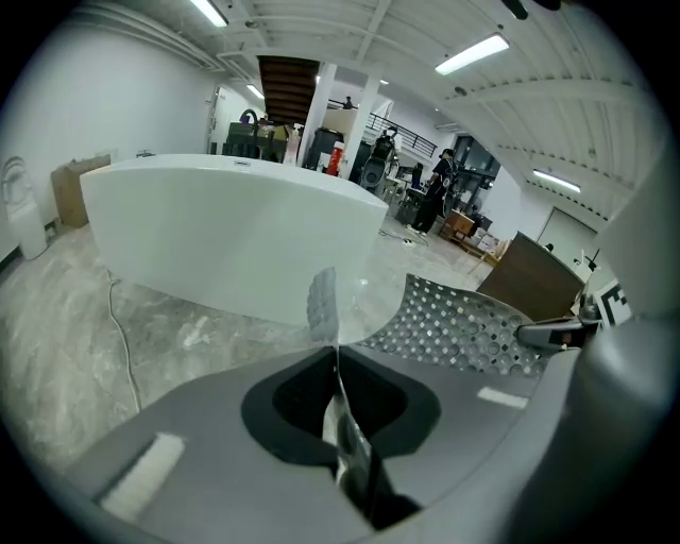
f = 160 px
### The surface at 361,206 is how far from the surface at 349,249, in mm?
132 mm.

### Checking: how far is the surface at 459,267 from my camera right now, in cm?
220.0 cm.

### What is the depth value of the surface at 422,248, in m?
2.277 m.

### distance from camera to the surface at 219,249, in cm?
43.6 cm.

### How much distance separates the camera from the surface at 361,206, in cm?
40.2 cm.

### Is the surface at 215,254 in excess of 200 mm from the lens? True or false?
True.

